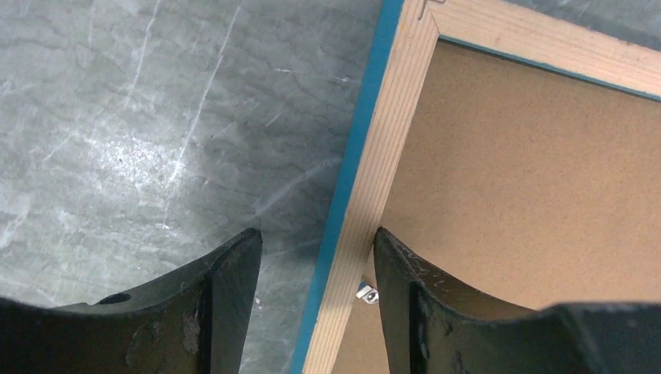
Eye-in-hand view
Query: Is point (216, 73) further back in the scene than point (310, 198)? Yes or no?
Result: No
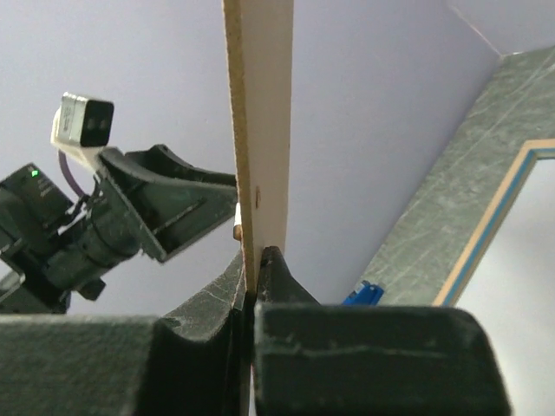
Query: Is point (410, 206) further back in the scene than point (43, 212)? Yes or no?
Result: Yes
